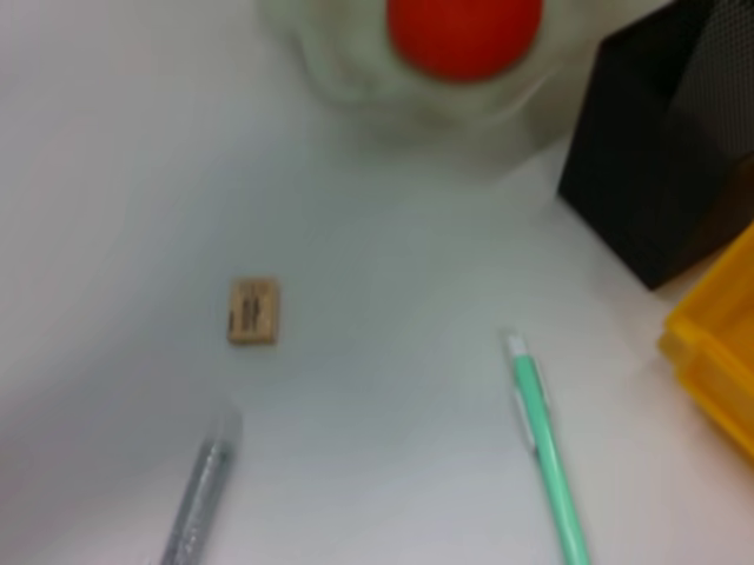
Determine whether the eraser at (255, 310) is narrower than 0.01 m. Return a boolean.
false
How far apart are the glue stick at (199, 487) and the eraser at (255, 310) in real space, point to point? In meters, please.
0.083 m
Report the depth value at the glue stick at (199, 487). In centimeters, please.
31.4 cm
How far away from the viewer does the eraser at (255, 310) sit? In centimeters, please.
33.8 cm
